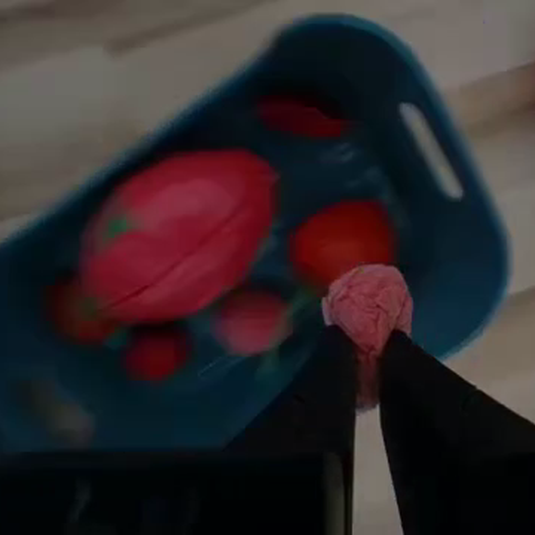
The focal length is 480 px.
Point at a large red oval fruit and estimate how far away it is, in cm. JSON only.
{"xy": [179, 229], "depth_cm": 14.4}
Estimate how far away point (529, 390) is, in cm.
23.8
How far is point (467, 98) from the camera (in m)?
0.18
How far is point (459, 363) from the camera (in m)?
0.23
